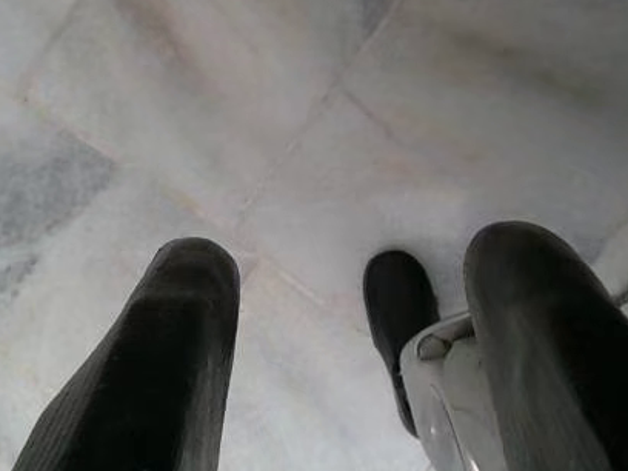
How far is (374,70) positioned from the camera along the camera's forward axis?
65.3 centimetres

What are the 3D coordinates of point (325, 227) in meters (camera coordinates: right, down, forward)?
(0.012, -0.009, 0.658)

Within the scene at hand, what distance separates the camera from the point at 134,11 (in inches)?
26.30

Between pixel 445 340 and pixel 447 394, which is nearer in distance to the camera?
pixel 447 394

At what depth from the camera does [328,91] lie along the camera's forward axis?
656 millimetres

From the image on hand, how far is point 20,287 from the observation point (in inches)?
26.77

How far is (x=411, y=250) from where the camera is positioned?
2.139 feet

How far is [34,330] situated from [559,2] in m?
0.657

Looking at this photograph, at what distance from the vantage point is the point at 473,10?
646 millimetres

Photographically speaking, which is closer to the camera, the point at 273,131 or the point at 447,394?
the point at 447,394

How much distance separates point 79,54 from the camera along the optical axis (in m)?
0.672

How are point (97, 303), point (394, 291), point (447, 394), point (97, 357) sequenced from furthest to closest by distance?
point (97, 303) > point (394, 291) > point (447, 394) > point (97, 357)

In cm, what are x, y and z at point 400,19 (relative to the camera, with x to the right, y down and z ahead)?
(9.0, -22.6, 65.1)

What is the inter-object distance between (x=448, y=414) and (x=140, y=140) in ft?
1.580

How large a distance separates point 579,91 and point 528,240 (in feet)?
2.007

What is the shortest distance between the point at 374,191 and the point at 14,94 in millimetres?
406

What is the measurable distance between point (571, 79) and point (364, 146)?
0.224 metres

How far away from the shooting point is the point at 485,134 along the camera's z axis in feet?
2.122

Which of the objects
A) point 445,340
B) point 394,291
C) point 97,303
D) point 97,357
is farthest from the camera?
point 97,303

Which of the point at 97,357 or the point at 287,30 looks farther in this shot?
the point at 287,30

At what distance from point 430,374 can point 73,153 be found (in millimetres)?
497

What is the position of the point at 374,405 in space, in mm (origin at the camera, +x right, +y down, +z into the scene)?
(64, 179, 657)

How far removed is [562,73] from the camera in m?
0.642
